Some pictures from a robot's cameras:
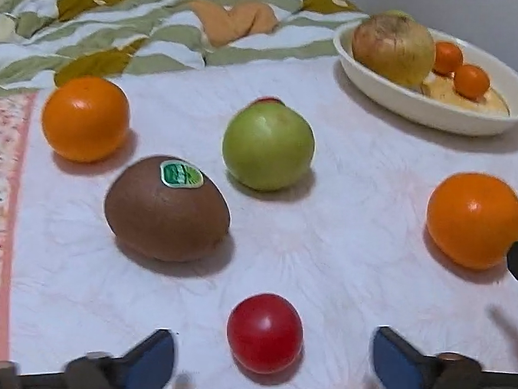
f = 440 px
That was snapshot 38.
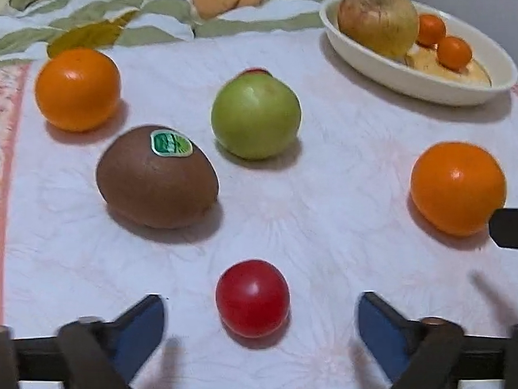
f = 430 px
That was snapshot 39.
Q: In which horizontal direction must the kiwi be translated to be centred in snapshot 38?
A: right
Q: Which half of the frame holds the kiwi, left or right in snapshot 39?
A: left
